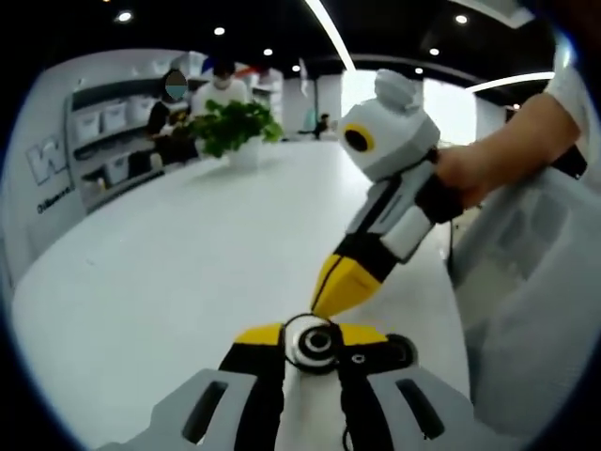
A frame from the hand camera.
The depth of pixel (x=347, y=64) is 130 in.
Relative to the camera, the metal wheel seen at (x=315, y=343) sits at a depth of 5 in.
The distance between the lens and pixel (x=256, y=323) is 7 in.
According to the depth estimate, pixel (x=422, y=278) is 8 in from the camera.
